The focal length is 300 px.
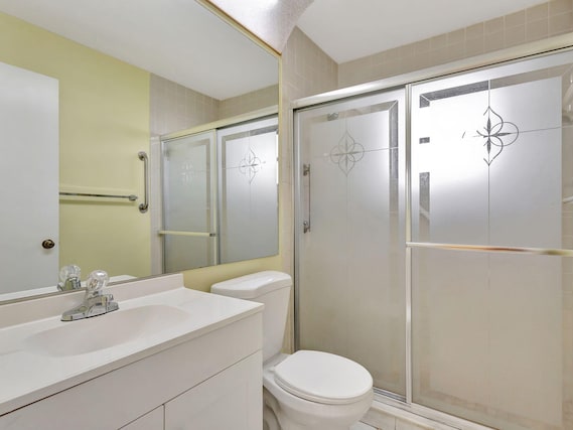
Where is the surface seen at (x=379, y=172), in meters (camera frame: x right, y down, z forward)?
(0.55, -0.25, 1.74)

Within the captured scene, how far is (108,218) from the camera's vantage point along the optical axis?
1072 mm

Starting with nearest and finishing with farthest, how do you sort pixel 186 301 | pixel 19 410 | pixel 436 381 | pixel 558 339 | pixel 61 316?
pixel 19 410 → pixel 61 316 → pixel 186 301 → pixel 558 339 → pixel 436 381

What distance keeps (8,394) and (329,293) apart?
5.25ft

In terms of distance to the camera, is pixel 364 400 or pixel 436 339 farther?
pixel 436 339

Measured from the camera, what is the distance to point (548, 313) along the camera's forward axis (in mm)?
1329

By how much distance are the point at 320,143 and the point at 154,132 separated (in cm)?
107

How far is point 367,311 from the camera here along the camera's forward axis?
1.78 metres

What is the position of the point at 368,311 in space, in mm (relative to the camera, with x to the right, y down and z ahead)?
(492, 582, 1781)

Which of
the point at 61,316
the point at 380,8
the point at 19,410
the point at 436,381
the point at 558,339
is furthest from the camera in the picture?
the point at 380,8

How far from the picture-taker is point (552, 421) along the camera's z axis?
1.33m

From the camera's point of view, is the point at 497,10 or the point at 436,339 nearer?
the point at 436,339

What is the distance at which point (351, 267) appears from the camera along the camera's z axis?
184 cm

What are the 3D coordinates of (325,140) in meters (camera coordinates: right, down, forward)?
(0.26, -0.49, 1.93)

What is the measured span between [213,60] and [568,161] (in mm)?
1696

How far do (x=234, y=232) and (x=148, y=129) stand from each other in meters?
0.65

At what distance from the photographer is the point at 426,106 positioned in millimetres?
1583

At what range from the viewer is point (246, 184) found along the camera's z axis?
1.71 meters

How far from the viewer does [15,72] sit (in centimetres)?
86

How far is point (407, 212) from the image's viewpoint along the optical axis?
1.64 m

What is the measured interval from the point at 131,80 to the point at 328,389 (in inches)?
57.2

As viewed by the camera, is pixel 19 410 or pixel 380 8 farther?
pixel 380 8

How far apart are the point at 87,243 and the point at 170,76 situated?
2.51 ft
